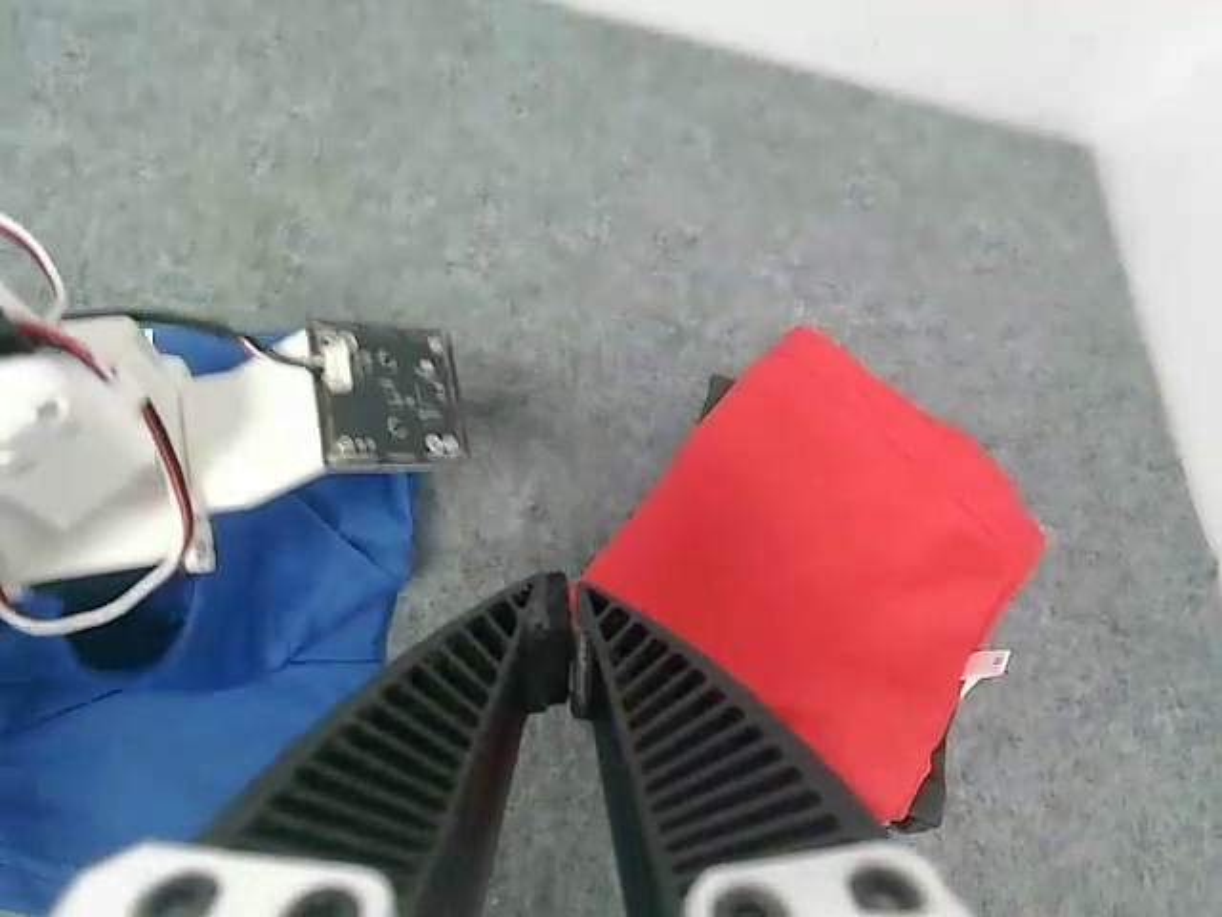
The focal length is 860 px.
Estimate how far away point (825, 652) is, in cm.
32.0
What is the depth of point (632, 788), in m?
0.09
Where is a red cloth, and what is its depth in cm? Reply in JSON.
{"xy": [829, 539], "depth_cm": 33.9}
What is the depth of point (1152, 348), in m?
0.52
